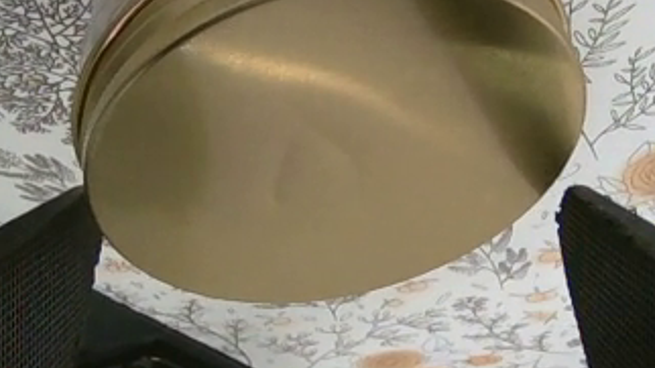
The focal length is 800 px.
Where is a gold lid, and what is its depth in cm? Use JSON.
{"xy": [338, 104], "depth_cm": 11.4}
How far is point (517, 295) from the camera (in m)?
0.382
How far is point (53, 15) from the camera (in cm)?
19.7
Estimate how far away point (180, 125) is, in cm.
11.1
